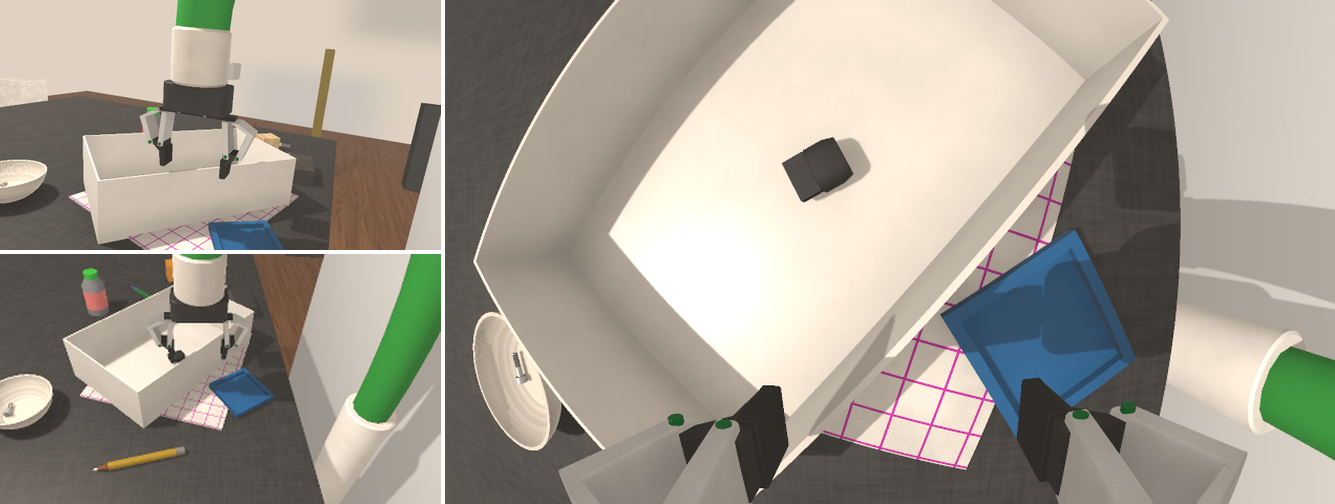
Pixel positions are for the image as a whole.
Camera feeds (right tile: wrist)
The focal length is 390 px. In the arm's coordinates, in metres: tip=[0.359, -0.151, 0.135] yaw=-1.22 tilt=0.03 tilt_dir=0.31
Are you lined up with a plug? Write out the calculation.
Plug: at (817, 169)
Where the gripper would land: (899, 342)
Gap right in the picture ≈ -0.038 m
Gap up in the picture ≈ 0.093 m
Picture right, in the arm's axes = (cos(yaw), sin(yaw)) = (cos(-1.22), sin(-1.22)) = (0.344, -0.939)
Picture up, in the arm's axes = (-sin(yaw), cos(yaw)) = (0.939, 0.344)
Move = gap right × picture right + gap up × picture up = -0.038 × (0.344, -0.939) + 0.093 × (0.939, 0.344) = (0.074, 0.068) m
Goal = tip + move = (0.359, -0.151) + (0.074, 0.068) = (0.433, -0.083) m
Distance to move = √(0.074² + 0.068²) = 0.100 m
Lined up (within 0.02 m)? 0.100 ≥ 0.02, so no
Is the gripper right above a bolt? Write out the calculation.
Bolt: at (520, 376)
Where the gripper would land: (899, 342)
Gap right in the picture ≈ -0.314 m
Gap up in the picture ≈ -0.044 m
Picture right, in the arm's axes = (cos(yaw), sin(yaw)) = (cos(-1.22), sin(-1.22)) = (0.344, -0.939)
Picture up, in the arm's axes = (-sin(yaw), cos(yaw)) = (0.939, 0.344)
Move = gap right × picture right + gap up × picture up = -0.314 × (0.344, -0.939) + (-0.044) × (0.939, 0.344) = (-0.149, 0.280) m
Goal = tip + move = (0.359, -0.151) + (-0.149, 0.280) = (0.210, 0.129) m
Distance to move = √((-0.149)² + 0.280²) = 0.317 m
Lined up (within 0.02 m)? 0.317 ≥ 0.02, so no
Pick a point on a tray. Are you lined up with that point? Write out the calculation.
Tray: at (1042, 327)
Where the gripper would land: (899, 342)
Gap right in the picture ≈ 0.080 m
Gap up in the picture ≈ 0.005 m
Picture right, in the arm's axes = (cos(yaw), sin(yaw)) = (cos(-1.22), sin(-1.22)) = (0.344, -0.939)
Picture up, in the arm's axes = (-sin(yaw), cos(yaw)) = (0.939, 0.344)
Move = gap right × picture right + gap up × picture up = 0.080 × (0.344, -0.939) + 0.005 × (0.939, 0.344) = (0.032, -0.073) m
Goal = tip + move = (0.359, -0.151) + (0.032, -0.073) = (0.391, -0.224) m
Distance to move = √(0.032² + (-0.073)²) = 0.080 m
Lined up (within 0.02 m)? 0.080 ≥ 0.02, so no
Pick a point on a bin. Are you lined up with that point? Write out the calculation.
Bin: at (704, 219)
Where the gripper would land: (899, 342)
Gap right in the picture ≈ -0.111 m
Gap up in the picture ≈ 0.072 m
Picture right, in the arm's axes = (cos(yaw), sin(yaw)) = (cos(-1.22), sin(-1.22)) = (0.344, -0.939)
Picture up, in the arm's axes = (-sin(yaw), cos(yaw)) = (0.939, 0.344)
Move = gap right × picture right + gap up × picture up = -0.111 × (0.344, -0.939) + 0.072 × (0.939, 0.344) = (0.029, 0.129) m
Goal = tip + move = (0.359, -0.151) + (0.029, 0.129) = (0.388, -0.022) m
Distance to move = √(0.029² + 0.129²) = 0.132 m
Lined up (within 0.02 m)? 0.132 ≥ 0.02, so no
